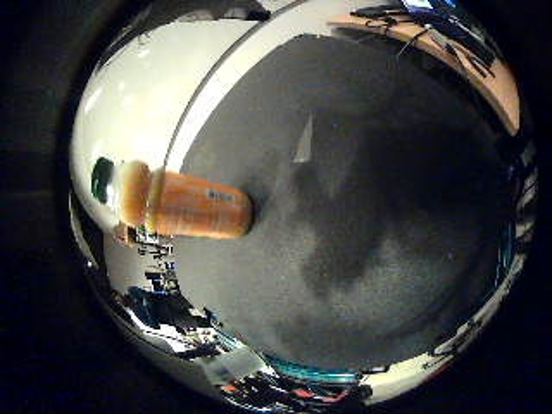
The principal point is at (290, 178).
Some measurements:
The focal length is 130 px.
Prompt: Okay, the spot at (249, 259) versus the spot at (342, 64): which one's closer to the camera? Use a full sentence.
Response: Depth-wise, of the spot at (249, 259) and the spot at (342, 64), the nearer is the spot at (249, 259).

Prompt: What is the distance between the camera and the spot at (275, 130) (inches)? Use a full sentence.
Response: From the lens, the spot at (275, 130) is about 8 inches away.

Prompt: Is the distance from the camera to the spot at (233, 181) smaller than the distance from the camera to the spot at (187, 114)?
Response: yes

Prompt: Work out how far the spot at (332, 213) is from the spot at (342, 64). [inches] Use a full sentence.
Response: The spot at (332, 213) and the spot at (342, 64) sit about 9 inches from each other.

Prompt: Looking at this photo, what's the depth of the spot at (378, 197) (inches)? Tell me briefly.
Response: The scene depth at the spot at (378, 197) is 4 inches.

